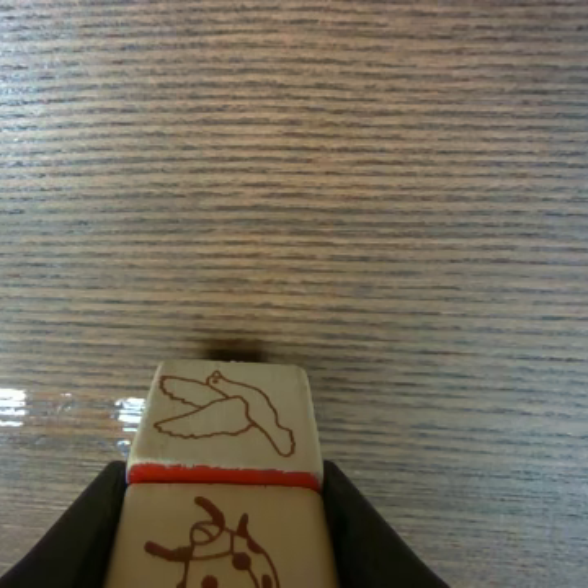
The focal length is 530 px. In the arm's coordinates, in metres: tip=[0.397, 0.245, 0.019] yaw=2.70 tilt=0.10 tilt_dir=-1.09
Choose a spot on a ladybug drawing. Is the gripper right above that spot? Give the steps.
Ladybug drawing: pixel (222, 557)
Spot straight below the gripper: (233, 399)
Offset right in the image ≈ 0.002 m
Offset up in the image ≈ 0.011 m, after correcting for the viewing angle (in raw pixels, the point is below the landing spot)
Image right, in the arm's axes = (cos(yaw), sin(yaw)) = (cos(2.70), sin(2.70)) = (-0.904, 0.427)
Image up, in the arm's axes = (-sin(yaw), cos(yaw)) = (-0.427, -0.904)
Move = offset right * image right + offset up * image up = 0.002 * (-0.904, 0.427) + 0.011 * (-0.427, -0.904) = (-0.007, -0.009) m
New position = tip + move = (0.397, 0.245) + (-0.007, -0.009) = (0.390, 0.236) m
Distance to move = sqrt((-0.007)^2 + (-0.009)^2) = 0.011 m
Lined up (within 0.02 m)? 0.011 < 0.02, so yes
